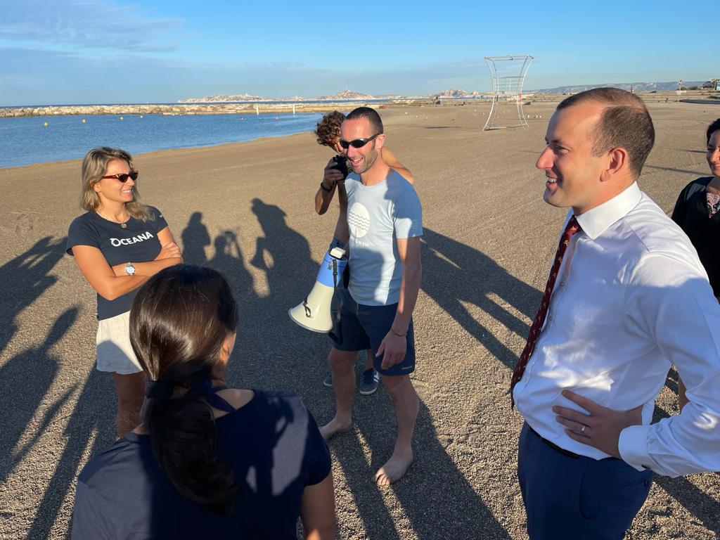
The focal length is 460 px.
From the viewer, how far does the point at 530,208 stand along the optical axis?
31.9 ft

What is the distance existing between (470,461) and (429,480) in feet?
1.09

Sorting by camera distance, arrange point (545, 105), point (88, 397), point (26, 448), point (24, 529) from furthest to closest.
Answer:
point (545, 105)
point (88, 397)
point (26, 448)
point (24, 529)

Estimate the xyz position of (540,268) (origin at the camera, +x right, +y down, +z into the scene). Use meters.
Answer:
(2.54, -0.01, 6.47)

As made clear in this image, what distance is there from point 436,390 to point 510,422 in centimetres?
68

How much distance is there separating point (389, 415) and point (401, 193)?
1867mm

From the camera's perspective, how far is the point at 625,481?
1.50 meters

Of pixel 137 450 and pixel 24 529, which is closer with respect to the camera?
pixel 137 450

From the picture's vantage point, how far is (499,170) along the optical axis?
1419 cm

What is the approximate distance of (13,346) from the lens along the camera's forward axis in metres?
4.89

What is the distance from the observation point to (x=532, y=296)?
222 inches

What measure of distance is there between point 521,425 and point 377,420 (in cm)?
109

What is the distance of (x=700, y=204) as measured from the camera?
336 centimetres

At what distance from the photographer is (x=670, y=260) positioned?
1193mm

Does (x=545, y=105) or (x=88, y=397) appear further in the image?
(x=545, y=105)

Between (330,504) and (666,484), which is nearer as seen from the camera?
(330,504)

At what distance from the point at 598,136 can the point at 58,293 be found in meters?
6.87

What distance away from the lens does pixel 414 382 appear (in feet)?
13.4

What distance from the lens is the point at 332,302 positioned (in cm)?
318

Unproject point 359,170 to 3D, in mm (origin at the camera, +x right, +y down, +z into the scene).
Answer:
(-2, -614, 2830)

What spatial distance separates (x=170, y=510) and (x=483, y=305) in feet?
15.7

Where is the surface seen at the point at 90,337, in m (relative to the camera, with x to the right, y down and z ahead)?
(-2.99, 0.75, 5.08)

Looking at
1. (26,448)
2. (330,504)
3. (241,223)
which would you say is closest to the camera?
(330,504)
